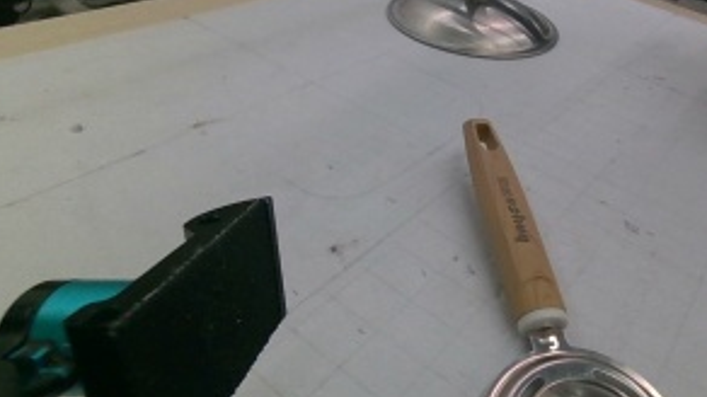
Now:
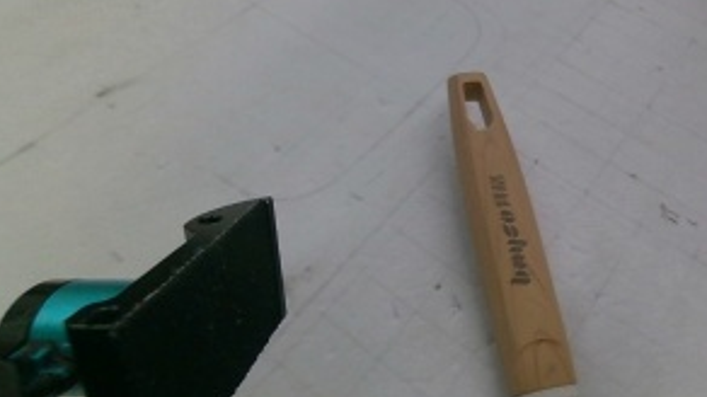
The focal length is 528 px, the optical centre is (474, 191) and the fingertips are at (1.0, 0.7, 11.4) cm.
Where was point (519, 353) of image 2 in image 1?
[522, 286]
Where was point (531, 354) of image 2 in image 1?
[531, 286]
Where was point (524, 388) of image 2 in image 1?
[527, 309]
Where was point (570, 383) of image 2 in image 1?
[562, 306]
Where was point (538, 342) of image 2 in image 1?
[537, 278]
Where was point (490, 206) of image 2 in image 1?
[498, 195]
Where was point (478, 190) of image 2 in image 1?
[488, 185]
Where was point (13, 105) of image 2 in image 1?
[129, 127]
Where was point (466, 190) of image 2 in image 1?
[478, 188]
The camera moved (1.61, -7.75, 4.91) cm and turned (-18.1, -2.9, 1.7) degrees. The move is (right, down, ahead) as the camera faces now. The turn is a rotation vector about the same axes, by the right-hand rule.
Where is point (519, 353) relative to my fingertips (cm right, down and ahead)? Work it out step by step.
Match in image 1: (522, 286)
Lens distortion: small
Corrected for the turn = (522, 286) rotated by (18.1, 2.9, -1.7) degrees = (549, 116)
Parallax in y = 116 − 353 = -237 px
Pixels from centre = 116 − 191 = -75 px
Depth = (focal length × move down − pixels from centre × move ahead) / parallax = (528 × (-7.75) − (-75) × 4.91) / (-237) = (-4092 − (-368.25)) / (-237) = -3723.75 / (-237) = 15.7 cm
Right of the camera = (x − centre x) × depth / focal length = (519 − 474) × 15.7 / 528 = 1.3 cm
Down from the camera = (y − centre y) × depth / focal length = (353 − 191) × 15.7 / 528 = 4.8 cm
Offset = (right, down, depth) − fingertips = (1.3, 4.8, 15.7) − (1.0, 0.7, 11.4) = (0.3, 4.1, 4.3) cm
Between the fingers? no
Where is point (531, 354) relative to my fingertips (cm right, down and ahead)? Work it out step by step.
Match in image 1: (531, 286)
Lens distortion: small
Corrected for the turn = (531, 286) rotated by (18.1, 2.9, -1.7) degrees = (558, 116)
Parallax in y = 116 − 354 = -238 px
Pixels from centre = 116 − 191 = -75 px
Depth = (focal length × move down − pixels from centre × move ahead) / parallax = (528 × (-7.75) − (-75) × 4.91) / (-238) = (-4092 − (-368.25)) / (-238) = -3723.75 / (-238) = 15.6 cm
Right of the camera = (x − centre x) × depth / focal length = (531 − 474) × 15.6 / 528 = 1.7 cm
Down from the camera = (y − centre y) × depth / focal length = (354 − 191) × 15.6 / 528 = 4.8 cm
Offset = (right, down, depth) − fingertips = (1.7, 4.8, 15.6) − (1.0, 0.7, 11.4) = (0.7, 4.1, 4.2) cm
Between the fingers? no
